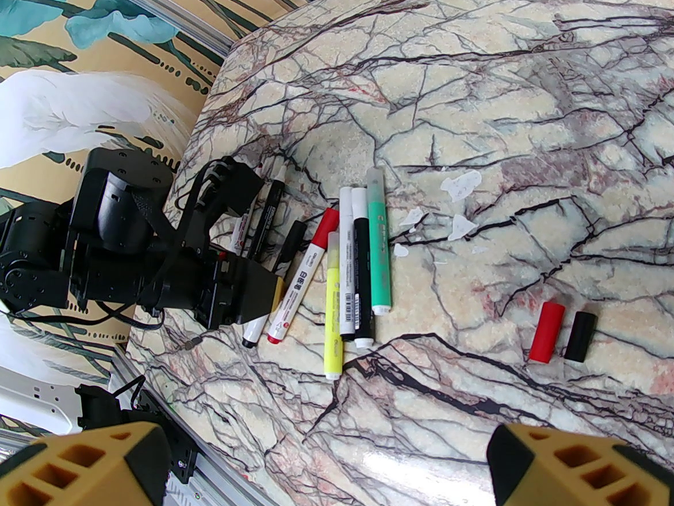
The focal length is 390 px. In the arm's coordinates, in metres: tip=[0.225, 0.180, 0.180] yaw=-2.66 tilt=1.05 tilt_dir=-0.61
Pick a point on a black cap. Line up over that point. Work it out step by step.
Black cap: pixel (583, 324)
Where the gripper would land: (512, 389)
Error right in the image ≈ 0.056 m
Error up in the image ≈ 0.033 m
Image right, in the arm's axes = (cos(yaw), sin(yaw)) = (cos(-2.66), sin(-2.66)) = (-0.886, -0.463)
Image up, in the arm's axes = (-sin(yaw), cos(yaw)) = (0.463, -0.886)
Move = error right × image right + error up × image up = 0.056 × (-0.886, -0.463) + 0.033 × (0.463, -0.886) = (-0.034, -0.055) m
Target = tip + move = (0.225, 0.180) + (-0.034, -0.055) = (0.191, 0.125) m
Distance to move = √((-0.034)² + (-0.055)²) = 0.065 m
Lined up before moving (within 0.02 m)? 0.065 ≥ 0.02, so no
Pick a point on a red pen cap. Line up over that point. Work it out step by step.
Red pen cap: pixel (550, 318)
Where the gripper would land: (512, 389)
Error right in the image ≈ 0.033 m
Error up in the image ≈ 0.041 m
Image right, in the arm's axes = (cos(yaw), sin(yaw)) = (cos(-2.66), sin(-2.66)) = (-0.886, -0.463)
Image up, in the arm's axes = (-sin(yaw), cos(yaw)) = (0.463, -0.886)
Move = error right × image right + error up × image up = 0.033 × (-0.886, -0.463) + 0.041 × (0.463, -0.886) = (-0.010, -0.052) m
Target = tip + move = (0.225, 0.180) + (-0.010, -0.052) = (0.215, 0.128) m
Distance to move = √((-0.010)² + (-0.052)²) = 0.053 m
Lined up before moving (within 0.02 m)? 0.053 ≥ 0.02, so no
